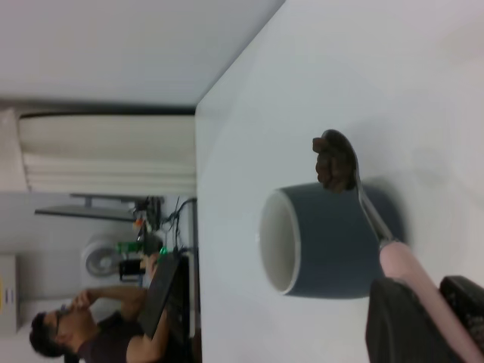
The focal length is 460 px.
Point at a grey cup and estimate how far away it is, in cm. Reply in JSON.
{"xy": [318, 239], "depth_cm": 30.5}
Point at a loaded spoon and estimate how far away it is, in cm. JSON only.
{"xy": [337, 159], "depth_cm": 19.4}
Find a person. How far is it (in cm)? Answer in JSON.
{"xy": [79, 336], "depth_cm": 203.1}
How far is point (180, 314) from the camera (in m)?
1.37
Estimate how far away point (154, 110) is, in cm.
96.9
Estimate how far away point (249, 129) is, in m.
0.64
